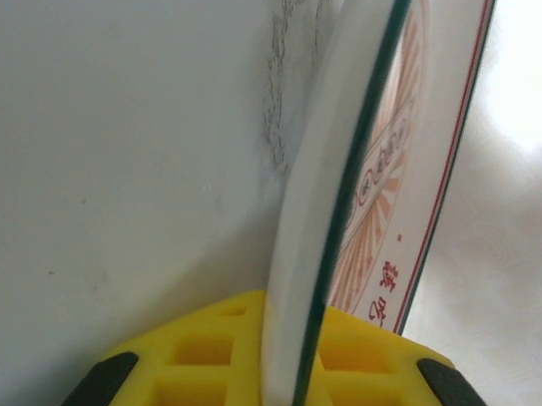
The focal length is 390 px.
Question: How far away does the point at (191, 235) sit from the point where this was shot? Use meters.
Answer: 0.079 m

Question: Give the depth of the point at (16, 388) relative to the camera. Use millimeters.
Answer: 53 mm

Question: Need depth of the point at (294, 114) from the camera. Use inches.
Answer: 4.2 in

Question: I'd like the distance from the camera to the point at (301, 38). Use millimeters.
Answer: 103 mm

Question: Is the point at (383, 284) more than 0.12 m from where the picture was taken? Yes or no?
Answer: Yes

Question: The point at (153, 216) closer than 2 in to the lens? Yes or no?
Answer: No

